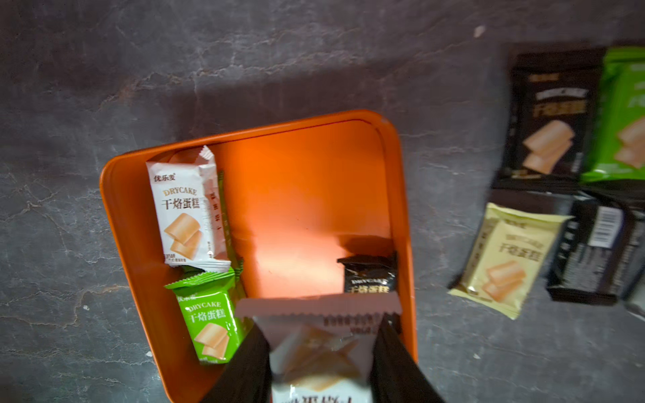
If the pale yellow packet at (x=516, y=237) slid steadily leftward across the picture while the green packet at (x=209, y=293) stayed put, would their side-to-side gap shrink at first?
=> yes
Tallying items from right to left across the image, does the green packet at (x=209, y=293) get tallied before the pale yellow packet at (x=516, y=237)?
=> no
